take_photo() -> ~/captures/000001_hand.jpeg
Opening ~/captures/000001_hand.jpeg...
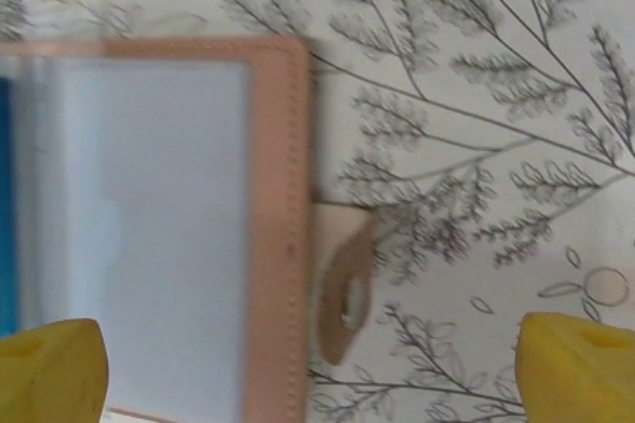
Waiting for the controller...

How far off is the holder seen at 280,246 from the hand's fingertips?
50 mm.

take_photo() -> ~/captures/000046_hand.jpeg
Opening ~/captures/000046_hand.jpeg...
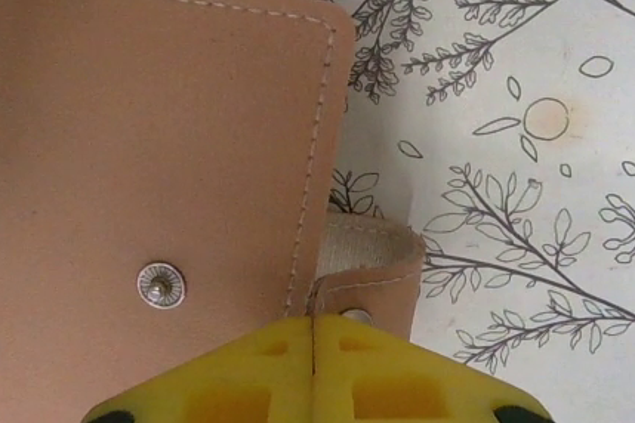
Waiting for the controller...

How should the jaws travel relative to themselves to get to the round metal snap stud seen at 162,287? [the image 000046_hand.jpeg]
Left by 26 mm, up by 3 mm and forward by 10 mm.

